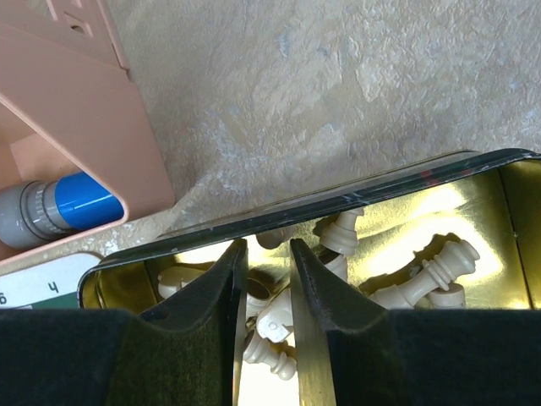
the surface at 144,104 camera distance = 0.181 m.
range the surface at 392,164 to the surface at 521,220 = 0.054 m.
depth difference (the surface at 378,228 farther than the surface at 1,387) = 0.133 m.
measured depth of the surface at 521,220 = 0.141 m.
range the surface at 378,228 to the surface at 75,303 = 0.166 m.
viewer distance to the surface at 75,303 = 0.201 m.
